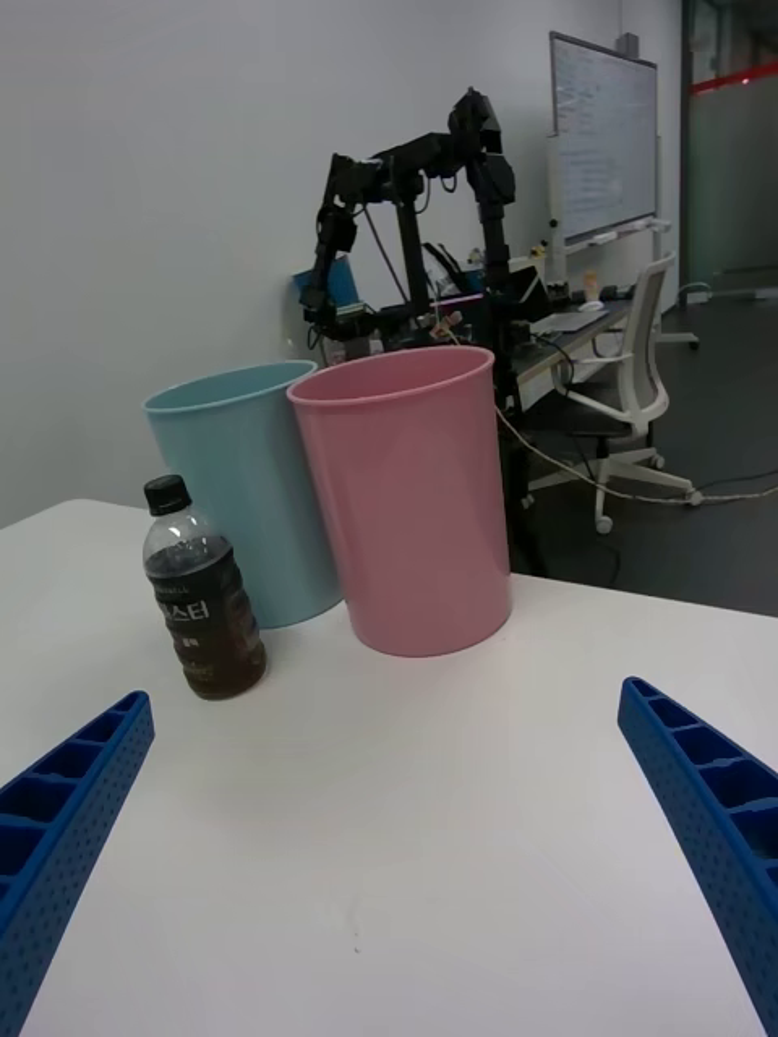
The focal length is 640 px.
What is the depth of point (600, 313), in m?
2.478
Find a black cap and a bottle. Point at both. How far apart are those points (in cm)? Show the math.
Black cap: at (166, 495), depth ≈ 46.5 cm
Bottle: at (198, 585), depth ≈ 47.6 cm
Gap in the image plane ≈ 7.0 cm
Depth gap = 47.6 - 46.5 = 1.1 cm
Total distance = sqrt(gap in the image plane^2 + depth gap^2) = sqrt(7.0^2 + 1.1^2) = 7.1 cm
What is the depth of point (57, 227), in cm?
152.6
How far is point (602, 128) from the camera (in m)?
3.372
